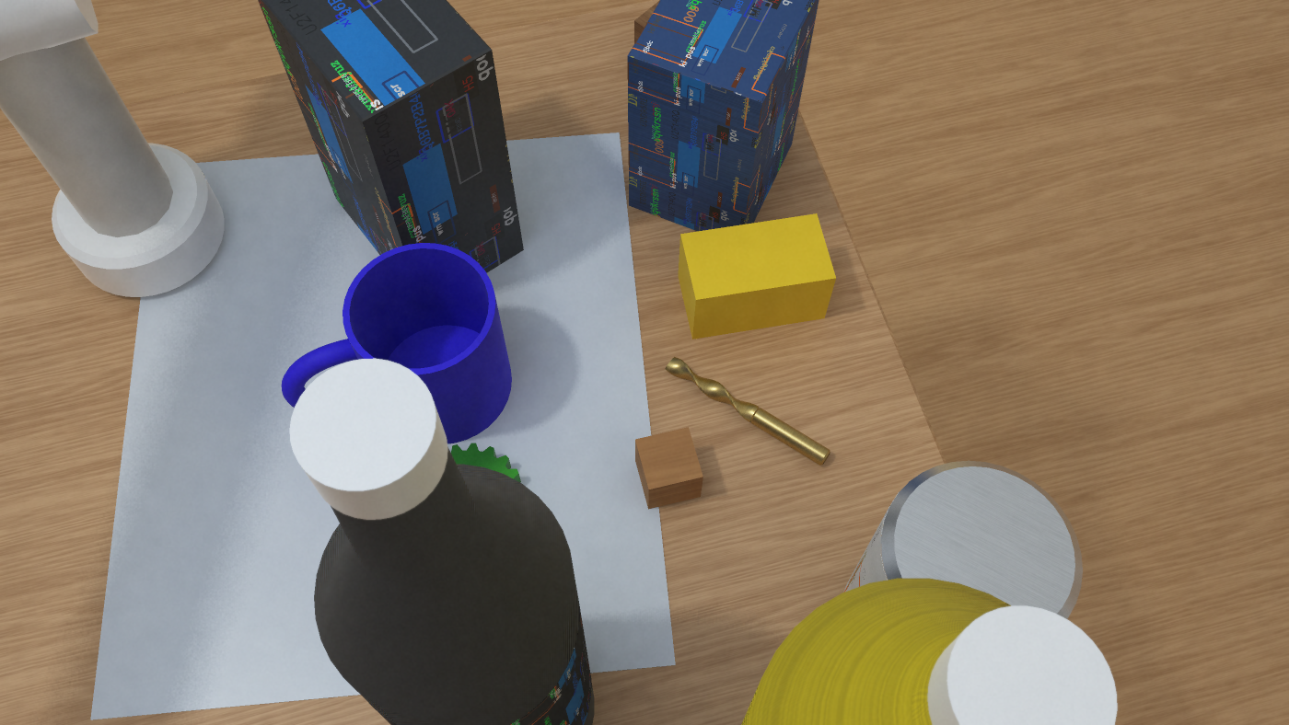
Query: With the box near (403, 120) as zero, what's the depth of the block near (755, 275)? Use a full sentence.
Result: Seen from the camera, the block near (755, 275) lies further off than the box near (403, 120) by about 3.4 inches.
Query: Kindly provide the distance between the mug near (423, 329) and the box near (403, 120). Use a full sentence.
Result: distance from the mug near (423, 329) to the box near (403, 120) is roughly 5.5 inches
Query: Identify whichever of the spot at pixel (1047, 453) and the spot at pixel (803, 34) lies farther from the camera. Use a full sentence.
Result: Of the pair the spot at pixel (1047, 453) and the spot at pixel (803, 34), the one farther out is the spot at pixel (1047, 453).
Query: I want to know how far the mug near (423, 329) is from the camera. Use a full sentence.
Result: The camera is separated from the mug near (423, 329) by 23.2 inches.
Query: For this image, is the spot at pixel (645, 524) less than 10 inches away from the camera?
Result: No
Query: Estimate the distance between the camera and the spot at pixel (6, 680). Use a full sentence.
Result: The spot at pixel (6, 680) appears at a camera distance of 20.2 inches.
Query: How far is the spot at pixel (1041, 458) from me, looking through this camera? Use a full sentence.
Result: Relative to the camera, the spot at pixel (1041, 458) sits at a depth of 56.2 inches.
Query: Please verify whether the lens is less than 50 inches from the spot at pixel (769, 156).
Result: Yes
